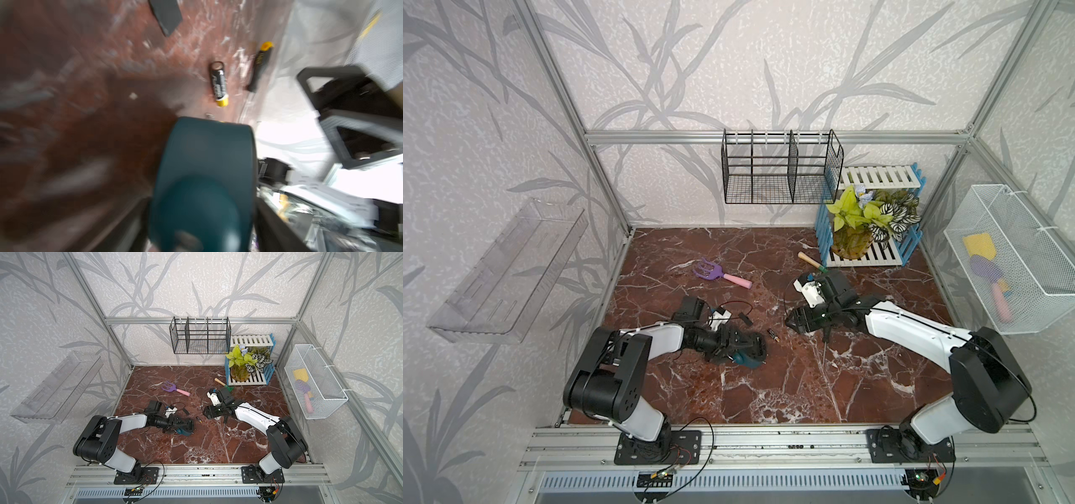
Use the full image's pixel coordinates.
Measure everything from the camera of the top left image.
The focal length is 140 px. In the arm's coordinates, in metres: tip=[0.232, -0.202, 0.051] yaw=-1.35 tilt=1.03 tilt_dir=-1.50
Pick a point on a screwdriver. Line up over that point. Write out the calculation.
Screwdriver: at (259, 65)
Spot straight below the gripper: (156, 177)
Gap right in the picture ≈ 0.250 m
Gap up in the picture ≈ 0.033 m
Picture right, in the arm's axes = (cos(yaw), sin(yaw)) = (cos(-1.35), sin(-1.35)) = (0.219, -0.976)
Picture up, in the arm's axes = (-sin(yaw), cos(yaw)) = (0.976, 0.219)
Move = gap right * picture right + gap up * picture up = 0.250 * (0.219, -0.976) + 0.033 * (0.976, 0.219) = (0.087, -0.237) m
Goal = tip + move = (0.232, -0.202) + (0.087, -0.237) = (0.319, -0.439) m
Distance to move = sqrt(0.087^2 + (-0.237)^2) = 0.252 m
Lined up before moving (within 0.02 m)? 0.252 >= 0.02, so no
